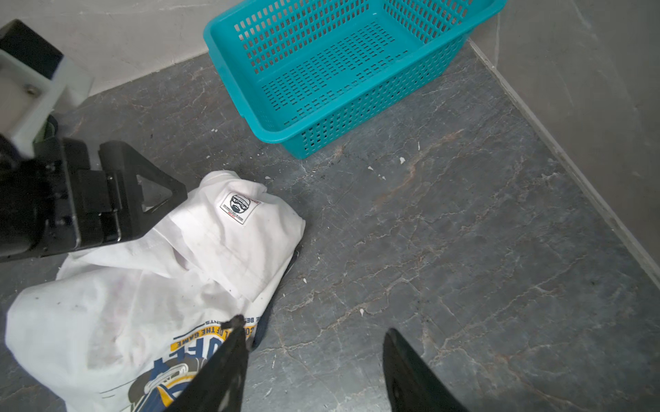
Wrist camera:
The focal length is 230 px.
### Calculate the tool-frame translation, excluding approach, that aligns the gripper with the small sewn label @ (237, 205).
8.5 centimetres to the left and 2.6 centimetres down.

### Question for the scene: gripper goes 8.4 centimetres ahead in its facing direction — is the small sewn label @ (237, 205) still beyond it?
Yes.

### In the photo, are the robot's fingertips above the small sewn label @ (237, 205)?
No.

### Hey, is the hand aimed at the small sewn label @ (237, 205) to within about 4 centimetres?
No.

